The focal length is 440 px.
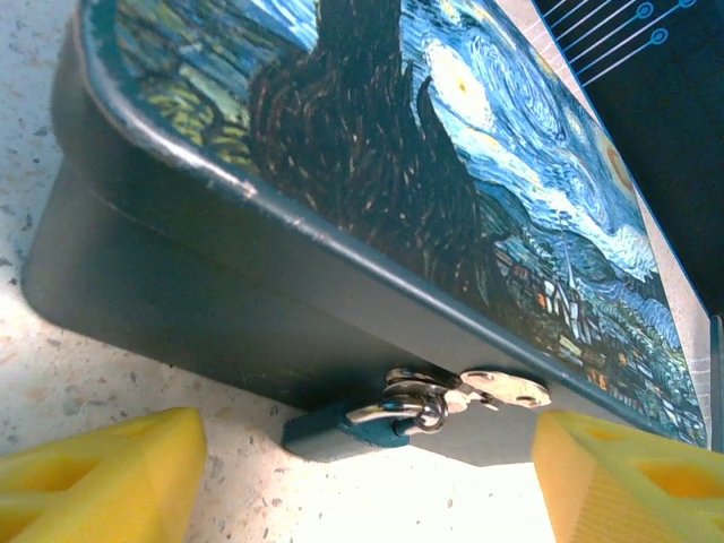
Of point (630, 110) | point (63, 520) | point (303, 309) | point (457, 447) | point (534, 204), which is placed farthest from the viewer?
point (630, 110)

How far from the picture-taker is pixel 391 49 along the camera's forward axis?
8.7 centimetres

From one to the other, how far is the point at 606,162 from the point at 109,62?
0.555 ft

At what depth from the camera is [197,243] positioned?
5.7 cm

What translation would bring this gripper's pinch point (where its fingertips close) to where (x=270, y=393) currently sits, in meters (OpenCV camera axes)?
(-0.026, -0.001, 0.026)

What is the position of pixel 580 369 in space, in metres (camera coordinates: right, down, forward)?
(0.045, 0.020, 0.089)

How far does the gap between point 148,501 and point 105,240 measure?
1.71 inches

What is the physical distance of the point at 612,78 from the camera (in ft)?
1.915

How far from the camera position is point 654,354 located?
0.405 feet

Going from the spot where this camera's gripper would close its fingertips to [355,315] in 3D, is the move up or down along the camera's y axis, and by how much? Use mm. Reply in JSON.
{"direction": "up", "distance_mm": 27}

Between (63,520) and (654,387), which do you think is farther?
(654,387)

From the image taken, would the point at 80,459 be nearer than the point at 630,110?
Yes

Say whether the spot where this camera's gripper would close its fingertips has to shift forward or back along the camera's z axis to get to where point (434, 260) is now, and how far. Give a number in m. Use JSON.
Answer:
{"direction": "back", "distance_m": 0.024}

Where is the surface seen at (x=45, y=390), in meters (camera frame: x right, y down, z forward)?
(-0.067, 0.025, 0.092)

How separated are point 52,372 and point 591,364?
0.379 feet

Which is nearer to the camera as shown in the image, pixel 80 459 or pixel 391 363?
pixel 80 459

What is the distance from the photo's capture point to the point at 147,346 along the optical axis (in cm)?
10.2

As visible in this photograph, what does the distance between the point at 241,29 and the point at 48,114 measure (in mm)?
83

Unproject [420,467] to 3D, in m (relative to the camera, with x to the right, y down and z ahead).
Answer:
(0.020, 0.068, 0.151)

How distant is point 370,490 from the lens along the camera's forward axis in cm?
13.5

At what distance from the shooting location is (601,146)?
0.167 meters

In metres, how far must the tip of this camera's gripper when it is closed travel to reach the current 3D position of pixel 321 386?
0.022

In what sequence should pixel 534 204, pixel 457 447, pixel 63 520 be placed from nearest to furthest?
pixel 63 520 → pixel 534 204 → pixel 457 447

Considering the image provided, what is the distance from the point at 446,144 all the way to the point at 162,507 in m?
0.085

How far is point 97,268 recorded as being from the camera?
0.242 feet

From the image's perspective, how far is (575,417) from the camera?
0.084 metres

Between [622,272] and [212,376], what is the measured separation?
0.396 ft
